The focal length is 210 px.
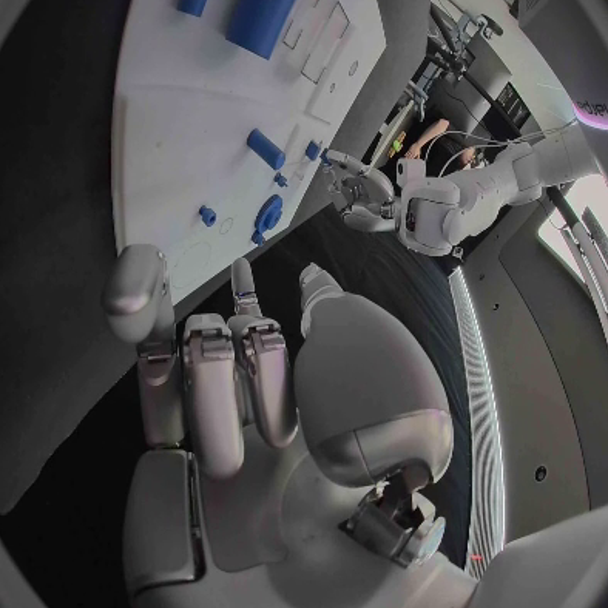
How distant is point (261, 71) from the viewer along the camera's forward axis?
4.98 inches

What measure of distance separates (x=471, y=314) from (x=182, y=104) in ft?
8.85

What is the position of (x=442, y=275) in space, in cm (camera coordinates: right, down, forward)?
(199.9, -31.5, 261.6)

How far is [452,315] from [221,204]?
270.3 centimetres

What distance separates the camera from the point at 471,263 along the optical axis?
236.3 centimetres

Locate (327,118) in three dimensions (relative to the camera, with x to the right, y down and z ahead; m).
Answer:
(0.039, -0.235, 0.277)

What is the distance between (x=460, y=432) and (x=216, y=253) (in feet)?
5.89

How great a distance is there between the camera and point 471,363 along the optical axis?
5.160 ft

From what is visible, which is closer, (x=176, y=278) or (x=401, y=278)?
(x=176, y=278)

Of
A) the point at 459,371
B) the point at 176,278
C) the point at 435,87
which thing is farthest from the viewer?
the point at 459,371

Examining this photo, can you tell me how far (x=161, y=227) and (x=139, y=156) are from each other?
5.9cm

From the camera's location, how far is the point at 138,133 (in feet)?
0.25

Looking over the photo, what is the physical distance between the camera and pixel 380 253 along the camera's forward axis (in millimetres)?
1638

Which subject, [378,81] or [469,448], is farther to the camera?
[469,448]

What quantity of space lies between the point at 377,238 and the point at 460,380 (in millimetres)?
1298

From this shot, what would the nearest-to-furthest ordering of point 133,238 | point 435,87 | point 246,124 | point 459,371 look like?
point 133,238
point 246,124
point 435,87
point 459,371

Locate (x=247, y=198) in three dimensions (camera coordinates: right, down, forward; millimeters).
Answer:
(-74, -112, 255)

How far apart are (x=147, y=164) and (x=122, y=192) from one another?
0.83 inches

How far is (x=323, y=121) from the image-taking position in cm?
27.6

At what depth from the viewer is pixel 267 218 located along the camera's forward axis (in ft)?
1.08

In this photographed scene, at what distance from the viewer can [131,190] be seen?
9.5cm

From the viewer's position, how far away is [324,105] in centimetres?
24.3

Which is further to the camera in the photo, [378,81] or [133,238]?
[378,81]
